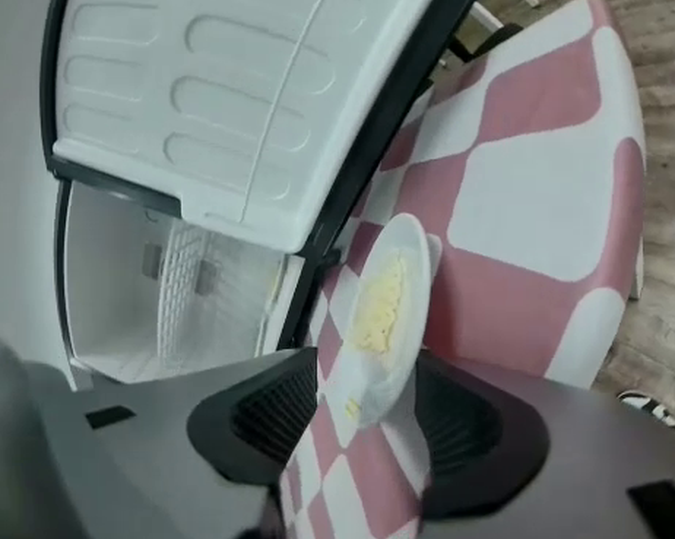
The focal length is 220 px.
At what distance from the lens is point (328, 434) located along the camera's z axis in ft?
0.689

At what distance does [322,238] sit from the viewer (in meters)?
0.286

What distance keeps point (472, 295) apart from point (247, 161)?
245mm

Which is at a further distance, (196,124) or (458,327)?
(196,124)

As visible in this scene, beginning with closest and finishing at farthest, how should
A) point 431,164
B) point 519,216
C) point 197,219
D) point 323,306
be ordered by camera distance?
1. point 519,216
2. point 431,164
3. point 197,219
4. point 323,306

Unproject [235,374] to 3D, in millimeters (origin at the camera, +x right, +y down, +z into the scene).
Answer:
(-34, 35, 69)

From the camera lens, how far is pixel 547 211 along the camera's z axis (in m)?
0.074

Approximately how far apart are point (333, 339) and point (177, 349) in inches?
18.11

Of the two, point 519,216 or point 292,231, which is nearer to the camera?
point 519,216

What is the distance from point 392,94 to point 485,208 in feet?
0.491

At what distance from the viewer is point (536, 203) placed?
0.260 feet

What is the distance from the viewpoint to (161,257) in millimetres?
482

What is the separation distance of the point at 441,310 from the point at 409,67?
0.217 meters

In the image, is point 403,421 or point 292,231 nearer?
point 403,421

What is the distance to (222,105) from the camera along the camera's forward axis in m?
0.178

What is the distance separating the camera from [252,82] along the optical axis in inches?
6.51

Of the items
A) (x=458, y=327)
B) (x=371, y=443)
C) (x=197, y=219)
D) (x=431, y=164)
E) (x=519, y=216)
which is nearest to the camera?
(x=519, y=216)

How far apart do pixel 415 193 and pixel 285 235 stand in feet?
0.457

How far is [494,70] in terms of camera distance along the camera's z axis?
11.1 cm

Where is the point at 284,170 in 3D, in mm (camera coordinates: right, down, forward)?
(-61, -108, 228)

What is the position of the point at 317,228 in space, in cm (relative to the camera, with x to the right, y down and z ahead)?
(-2.5, -5.0, 26.9)

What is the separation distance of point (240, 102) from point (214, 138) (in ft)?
0.155

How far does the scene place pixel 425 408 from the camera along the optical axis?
8.3 centimetres
